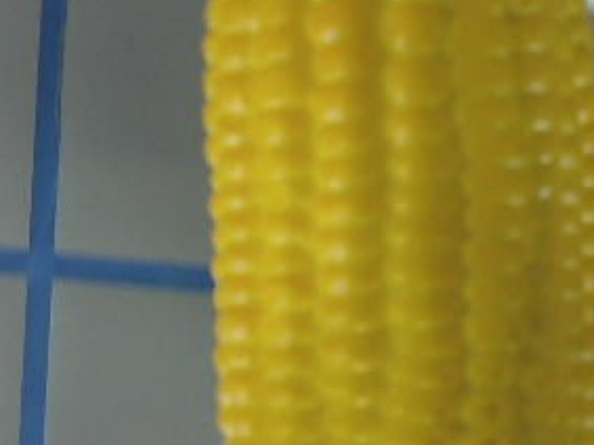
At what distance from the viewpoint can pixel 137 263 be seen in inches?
13.80

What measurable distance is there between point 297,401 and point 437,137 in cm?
3.8

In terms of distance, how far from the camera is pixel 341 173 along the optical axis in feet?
0.396

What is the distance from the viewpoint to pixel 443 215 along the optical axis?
0.120 metres

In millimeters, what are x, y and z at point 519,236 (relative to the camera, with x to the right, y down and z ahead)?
(28, 2, 122)

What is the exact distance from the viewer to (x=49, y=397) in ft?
1.176

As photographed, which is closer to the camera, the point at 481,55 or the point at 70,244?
the point at 481,55

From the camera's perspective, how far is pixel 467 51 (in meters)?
0.120

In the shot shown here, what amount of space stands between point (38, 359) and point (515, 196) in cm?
27.2

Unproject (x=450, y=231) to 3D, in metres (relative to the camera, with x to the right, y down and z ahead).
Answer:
(0.019, 0.001, 0.120)

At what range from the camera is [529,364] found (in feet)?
0.402

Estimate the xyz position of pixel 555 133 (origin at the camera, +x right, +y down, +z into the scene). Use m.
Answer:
(0.033, -0.011, 0.123)

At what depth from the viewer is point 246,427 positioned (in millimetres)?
127

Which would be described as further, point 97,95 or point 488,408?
point 97,95

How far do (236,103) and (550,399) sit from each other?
56mm

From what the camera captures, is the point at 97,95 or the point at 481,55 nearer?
the point at 481,55

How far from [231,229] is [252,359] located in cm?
1.7

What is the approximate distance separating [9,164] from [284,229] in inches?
9.93

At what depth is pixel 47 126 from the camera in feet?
1.152

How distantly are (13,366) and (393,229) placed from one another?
0.271m

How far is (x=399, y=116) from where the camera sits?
12.0 cm
